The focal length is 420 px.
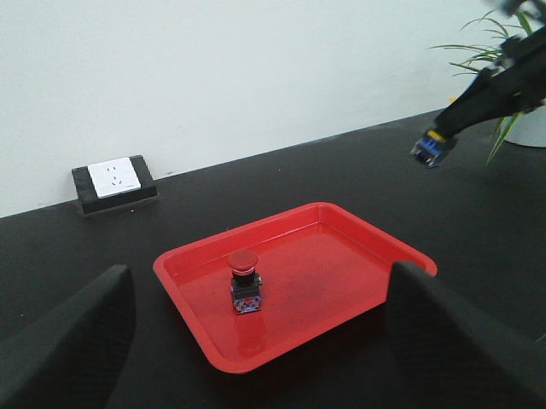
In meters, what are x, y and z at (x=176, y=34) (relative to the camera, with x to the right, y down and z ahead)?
(-0.192, -0.323, 0.897)

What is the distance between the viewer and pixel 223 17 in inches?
36.81

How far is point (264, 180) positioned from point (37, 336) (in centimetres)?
86.9

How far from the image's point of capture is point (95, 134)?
888 millimetres

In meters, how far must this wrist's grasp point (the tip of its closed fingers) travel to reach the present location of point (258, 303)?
0.441

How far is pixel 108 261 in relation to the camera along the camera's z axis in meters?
0.686

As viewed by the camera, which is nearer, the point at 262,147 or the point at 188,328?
the point at 188,328

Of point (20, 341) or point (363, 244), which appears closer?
point (20, 341)

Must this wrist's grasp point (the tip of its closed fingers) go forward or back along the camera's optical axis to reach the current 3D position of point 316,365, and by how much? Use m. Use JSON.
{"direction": "forward", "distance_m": 0.349}

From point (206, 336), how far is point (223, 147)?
0.638 metres

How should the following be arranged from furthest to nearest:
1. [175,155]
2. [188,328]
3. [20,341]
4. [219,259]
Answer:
[175,155]
[219,259]
[188,328]
[20,341]

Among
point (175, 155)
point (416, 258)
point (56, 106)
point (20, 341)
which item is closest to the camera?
point (20, 341)

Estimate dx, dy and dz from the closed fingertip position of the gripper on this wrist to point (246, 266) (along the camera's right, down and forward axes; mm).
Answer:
(-24, 67, 396)

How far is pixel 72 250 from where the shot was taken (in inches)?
28.37

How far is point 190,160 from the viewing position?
1019 mm

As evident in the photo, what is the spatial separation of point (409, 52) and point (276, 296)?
3.179ft

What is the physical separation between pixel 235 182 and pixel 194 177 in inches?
4.29

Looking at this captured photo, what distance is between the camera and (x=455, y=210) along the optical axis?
0.775 metres

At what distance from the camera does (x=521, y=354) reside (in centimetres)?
7.6

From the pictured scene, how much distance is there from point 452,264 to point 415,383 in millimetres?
587

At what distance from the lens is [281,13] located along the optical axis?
100.1 cm

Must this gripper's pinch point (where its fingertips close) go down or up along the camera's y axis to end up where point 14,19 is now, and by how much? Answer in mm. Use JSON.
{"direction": "up", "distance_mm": 327}

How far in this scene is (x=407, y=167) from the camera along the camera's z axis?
3.188 feet

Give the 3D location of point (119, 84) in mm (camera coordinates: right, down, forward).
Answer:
(-304, -212, 878)

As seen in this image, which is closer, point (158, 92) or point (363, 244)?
point (363, 244)

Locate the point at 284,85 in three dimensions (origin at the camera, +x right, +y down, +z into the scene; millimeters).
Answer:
(45, -259, 1079)

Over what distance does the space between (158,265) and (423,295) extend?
54.8 cm
